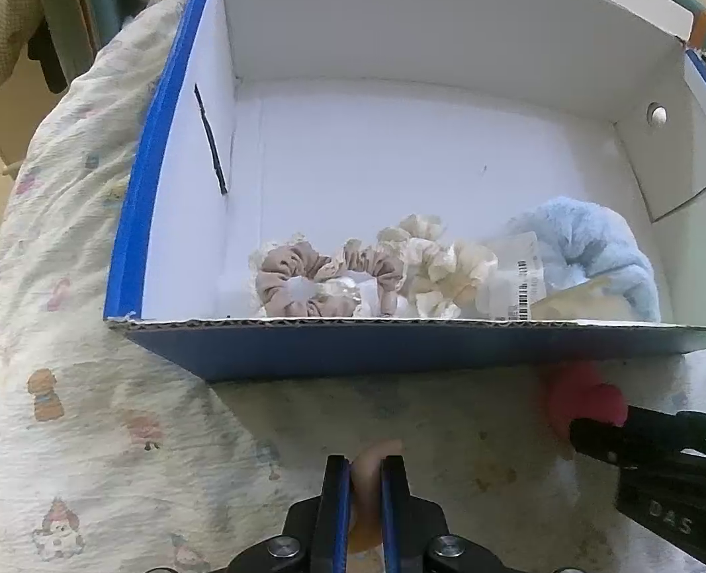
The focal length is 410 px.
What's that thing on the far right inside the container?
It's a soft, fluffy light blue item that's bunched up into a rounded shape.
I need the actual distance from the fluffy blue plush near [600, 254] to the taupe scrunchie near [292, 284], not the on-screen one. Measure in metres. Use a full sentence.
From the fluffy blue plush near [600, 254] to the taupe scrunchie near [292, 284] it is 0.162 metres.
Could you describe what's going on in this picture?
An open cardboard box, white inside and blue outside, sits on a printed cloth with some scrunchie-like fabric items and a fluffy blue item along its near side. Black gripper jaws are at the bottom of the view, with a pale, rounded object between them. Near the right edge there's also a pinkish-red object by another black device.
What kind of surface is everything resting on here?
It's a pale, wrinkled fabric with little cartoon-like figures printed on it.
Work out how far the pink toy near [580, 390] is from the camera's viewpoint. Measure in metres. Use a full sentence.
The depth of the pink toy near [580, 390] is 0.192 metres.
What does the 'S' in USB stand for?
Serial
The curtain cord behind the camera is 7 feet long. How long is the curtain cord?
7 feet
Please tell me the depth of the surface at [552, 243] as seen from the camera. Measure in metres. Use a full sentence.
Looking through the camera, the surface at [552, 243] is about 0.204 metres away.
